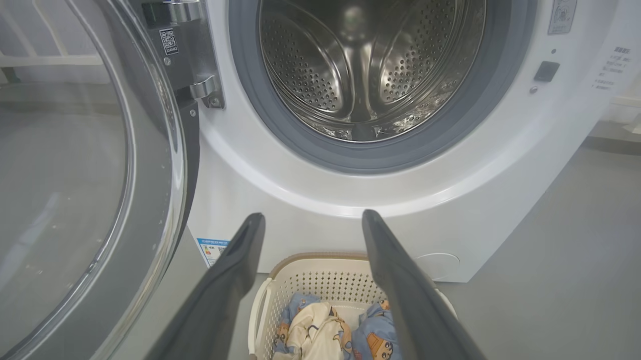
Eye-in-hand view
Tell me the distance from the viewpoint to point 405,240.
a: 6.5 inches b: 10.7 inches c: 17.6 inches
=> c
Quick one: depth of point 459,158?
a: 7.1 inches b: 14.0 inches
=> b
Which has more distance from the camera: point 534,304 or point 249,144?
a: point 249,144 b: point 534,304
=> b
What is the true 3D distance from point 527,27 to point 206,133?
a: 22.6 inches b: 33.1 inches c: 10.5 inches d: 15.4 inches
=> d
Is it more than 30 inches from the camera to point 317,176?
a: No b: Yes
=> a
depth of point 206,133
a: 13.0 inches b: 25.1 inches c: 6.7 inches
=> a
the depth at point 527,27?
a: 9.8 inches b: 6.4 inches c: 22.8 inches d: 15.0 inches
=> a
